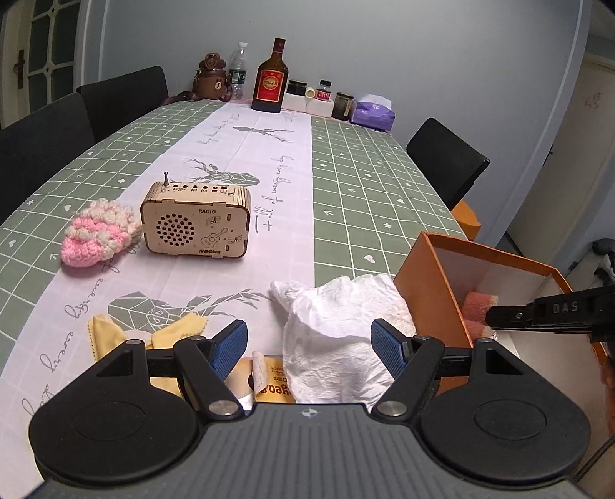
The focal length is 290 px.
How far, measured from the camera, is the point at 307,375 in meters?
0.168

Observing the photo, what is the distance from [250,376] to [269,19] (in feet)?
3.541

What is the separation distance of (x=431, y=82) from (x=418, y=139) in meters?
0.297

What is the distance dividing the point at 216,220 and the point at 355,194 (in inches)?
11.66

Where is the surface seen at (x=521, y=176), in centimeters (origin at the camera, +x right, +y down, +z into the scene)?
(108.0, -40.3, 112.0)

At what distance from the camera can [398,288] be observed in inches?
9.75

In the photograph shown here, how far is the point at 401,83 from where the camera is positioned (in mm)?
901

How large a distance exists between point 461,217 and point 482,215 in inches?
18.60

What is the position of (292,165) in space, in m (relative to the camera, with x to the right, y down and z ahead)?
(-0.031, -0.175, 0.537)

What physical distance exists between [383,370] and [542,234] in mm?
2655

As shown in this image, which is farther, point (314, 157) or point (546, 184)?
point (546, 184)

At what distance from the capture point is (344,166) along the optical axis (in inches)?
23.29

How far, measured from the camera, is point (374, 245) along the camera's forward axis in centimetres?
39.4

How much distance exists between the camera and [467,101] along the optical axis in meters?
0.922

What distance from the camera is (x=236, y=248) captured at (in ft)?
0.987

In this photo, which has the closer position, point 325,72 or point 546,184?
point 325,72

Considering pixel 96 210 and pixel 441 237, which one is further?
pixel 96 210

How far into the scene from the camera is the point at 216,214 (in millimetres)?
269

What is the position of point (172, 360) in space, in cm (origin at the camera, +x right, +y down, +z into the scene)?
(-4.7, 3.6, 8.7)

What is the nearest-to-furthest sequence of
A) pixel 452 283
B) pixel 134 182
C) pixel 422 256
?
pixel 422 256, pixel 452 283, pixel 134 182

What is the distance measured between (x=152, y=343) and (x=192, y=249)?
0.386ft

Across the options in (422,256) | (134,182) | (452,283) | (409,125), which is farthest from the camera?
(409,125)

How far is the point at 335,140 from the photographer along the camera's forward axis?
732mm
